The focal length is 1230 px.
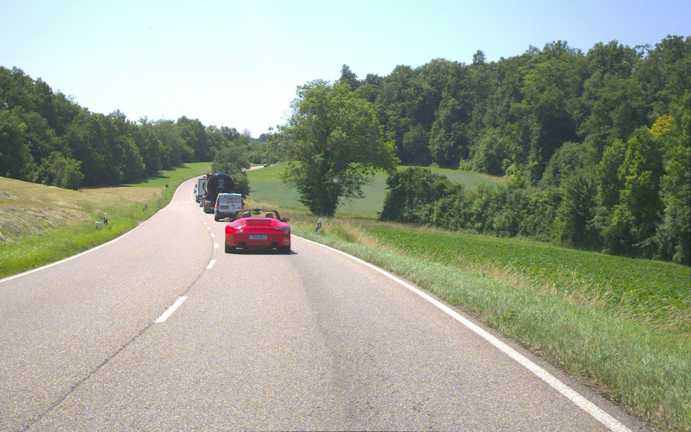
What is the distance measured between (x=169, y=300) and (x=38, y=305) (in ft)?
6.35

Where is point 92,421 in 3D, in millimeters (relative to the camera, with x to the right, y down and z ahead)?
(-1721, 1427, 8461)

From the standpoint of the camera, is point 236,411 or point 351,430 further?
point 236,411

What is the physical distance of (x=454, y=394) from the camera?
9708 mm

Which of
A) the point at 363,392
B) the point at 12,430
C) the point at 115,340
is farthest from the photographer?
the point at 115,340

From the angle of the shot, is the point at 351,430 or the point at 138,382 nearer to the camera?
the point at 351,430

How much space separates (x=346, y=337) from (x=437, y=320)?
2409 mm

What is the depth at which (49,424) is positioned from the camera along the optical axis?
8.30 m

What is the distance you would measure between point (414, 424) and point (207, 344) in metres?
4.86

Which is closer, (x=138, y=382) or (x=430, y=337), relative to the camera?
(x=138, y=382)

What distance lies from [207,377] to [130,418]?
215 centimetres

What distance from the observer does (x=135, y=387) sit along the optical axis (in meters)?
9.98

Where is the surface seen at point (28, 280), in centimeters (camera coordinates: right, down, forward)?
(-599, 130, 2348)

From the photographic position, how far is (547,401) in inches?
373

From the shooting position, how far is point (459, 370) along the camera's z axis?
36.4ft

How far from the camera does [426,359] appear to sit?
38.3 feet

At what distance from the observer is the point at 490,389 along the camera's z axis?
9985 mm

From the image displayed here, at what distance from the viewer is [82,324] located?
14899 mm

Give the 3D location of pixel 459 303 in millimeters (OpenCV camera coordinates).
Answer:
(1694, 1335, 18057)

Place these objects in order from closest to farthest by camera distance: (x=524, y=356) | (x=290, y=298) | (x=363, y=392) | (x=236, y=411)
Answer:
(x=236, y=411)
(x=363, y=392)
(x=524, y=356)
(x=290, y=298)

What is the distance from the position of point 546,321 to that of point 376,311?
316 centimetres

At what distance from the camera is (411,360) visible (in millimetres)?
11721

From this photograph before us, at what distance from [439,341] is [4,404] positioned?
547cm
